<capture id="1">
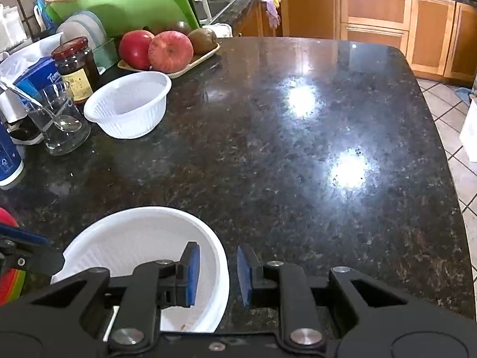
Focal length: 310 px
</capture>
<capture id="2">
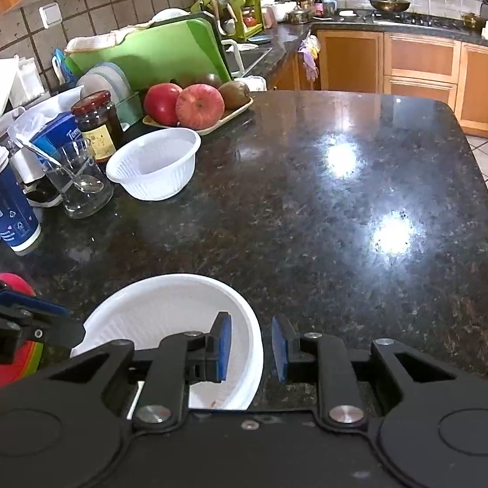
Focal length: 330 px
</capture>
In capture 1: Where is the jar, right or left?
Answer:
left
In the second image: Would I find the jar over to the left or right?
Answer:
left
